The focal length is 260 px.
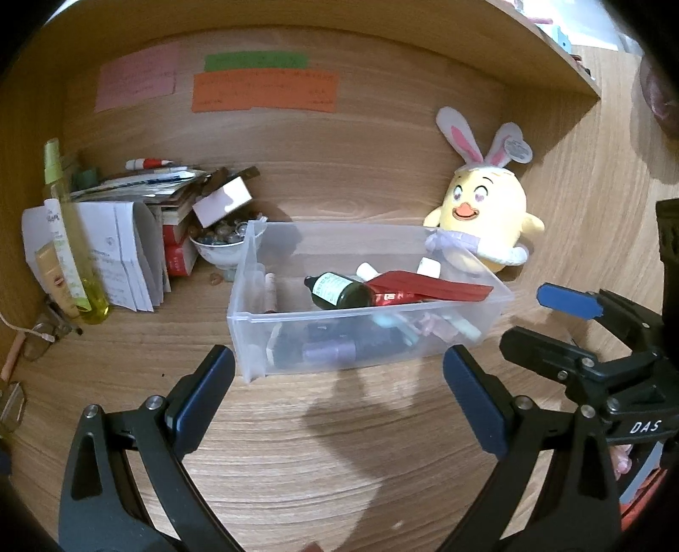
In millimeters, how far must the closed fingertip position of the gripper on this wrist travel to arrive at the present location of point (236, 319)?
73

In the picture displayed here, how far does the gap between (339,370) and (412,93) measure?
0.404 m

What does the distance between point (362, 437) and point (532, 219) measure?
0.336m

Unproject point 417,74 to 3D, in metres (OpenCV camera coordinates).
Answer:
(0.124, -0.315, 0.309)

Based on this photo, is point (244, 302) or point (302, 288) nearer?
point (244, 302)

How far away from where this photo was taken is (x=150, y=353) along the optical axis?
7.94 inches

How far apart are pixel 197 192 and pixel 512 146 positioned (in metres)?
0.490

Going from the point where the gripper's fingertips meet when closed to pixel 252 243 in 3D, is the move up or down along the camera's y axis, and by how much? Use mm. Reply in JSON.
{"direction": "up", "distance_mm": 68}

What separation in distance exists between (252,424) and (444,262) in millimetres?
309

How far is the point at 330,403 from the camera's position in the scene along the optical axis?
7.69 inches

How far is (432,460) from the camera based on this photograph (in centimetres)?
15.2

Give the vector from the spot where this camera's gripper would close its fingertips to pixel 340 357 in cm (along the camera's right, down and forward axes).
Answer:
(0.2, 3.4, 8.0)

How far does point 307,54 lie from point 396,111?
0.534 feet

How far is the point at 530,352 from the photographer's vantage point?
0.096 m

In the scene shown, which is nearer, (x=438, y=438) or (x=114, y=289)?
(x=438, y=438)

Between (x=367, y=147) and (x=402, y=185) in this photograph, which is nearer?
(x=367, y=147)

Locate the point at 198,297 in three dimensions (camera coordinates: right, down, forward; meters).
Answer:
(-0.170, 0.028, 0.282)

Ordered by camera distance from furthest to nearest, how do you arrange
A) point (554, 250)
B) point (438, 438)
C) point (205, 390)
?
1. point (554, 250)
2. point (438, 438)
3. point (205, 390)

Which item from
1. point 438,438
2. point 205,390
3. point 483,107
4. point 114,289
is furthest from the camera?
point 483,107

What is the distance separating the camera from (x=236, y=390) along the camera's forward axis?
0.193m

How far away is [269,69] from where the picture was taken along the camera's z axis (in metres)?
0.268

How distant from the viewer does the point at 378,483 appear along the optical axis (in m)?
0.138

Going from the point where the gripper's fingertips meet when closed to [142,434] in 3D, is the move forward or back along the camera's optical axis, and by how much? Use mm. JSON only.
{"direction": "back", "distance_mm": 83}

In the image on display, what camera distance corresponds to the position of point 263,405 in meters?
0.185

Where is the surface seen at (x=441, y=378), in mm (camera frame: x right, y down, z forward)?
(98, 99, 223)

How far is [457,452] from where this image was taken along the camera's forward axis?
15.7 cm

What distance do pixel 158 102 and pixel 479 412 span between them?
46.2cm
